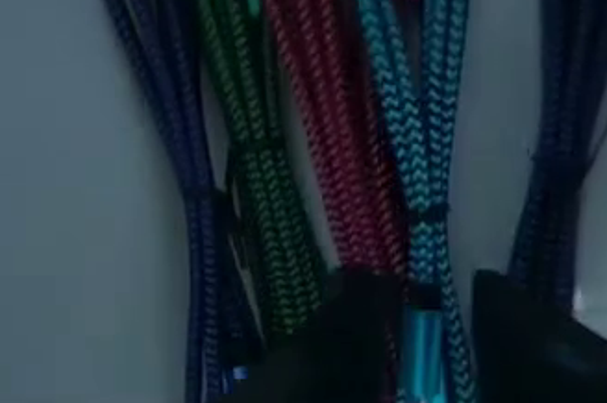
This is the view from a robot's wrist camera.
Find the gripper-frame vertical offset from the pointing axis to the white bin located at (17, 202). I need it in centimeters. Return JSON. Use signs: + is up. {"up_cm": 1.9}
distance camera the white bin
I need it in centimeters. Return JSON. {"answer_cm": 10.7}
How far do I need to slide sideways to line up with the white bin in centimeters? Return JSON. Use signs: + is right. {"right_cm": -7.6}
